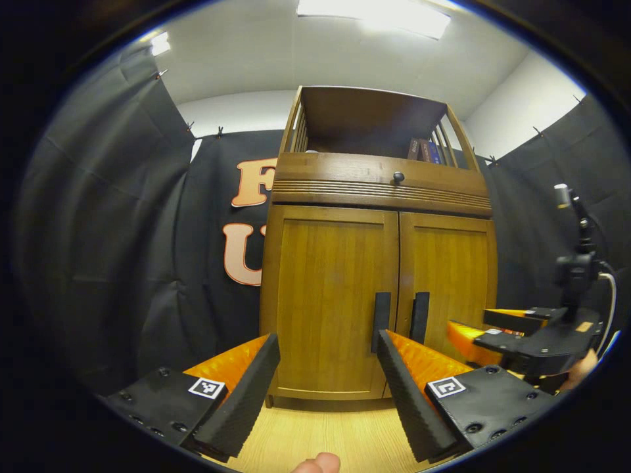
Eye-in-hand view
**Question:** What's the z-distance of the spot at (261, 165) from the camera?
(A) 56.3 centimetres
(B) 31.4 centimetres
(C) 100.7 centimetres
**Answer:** C

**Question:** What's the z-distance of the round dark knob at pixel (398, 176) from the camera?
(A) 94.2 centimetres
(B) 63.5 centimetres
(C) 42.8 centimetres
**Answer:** C

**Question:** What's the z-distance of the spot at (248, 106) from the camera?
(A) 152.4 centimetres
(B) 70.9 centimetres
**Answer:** A

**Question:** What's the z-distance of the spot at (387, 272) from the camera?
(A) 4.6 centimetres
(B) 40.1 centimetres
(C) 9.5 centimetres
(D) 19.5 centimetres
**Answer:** B

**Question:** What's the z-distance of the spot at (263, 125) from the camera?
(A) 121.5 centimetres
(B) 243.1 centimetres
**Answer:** A

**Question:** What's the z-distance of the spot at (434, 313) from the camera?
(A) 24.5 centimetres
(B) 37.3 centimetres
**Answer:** B

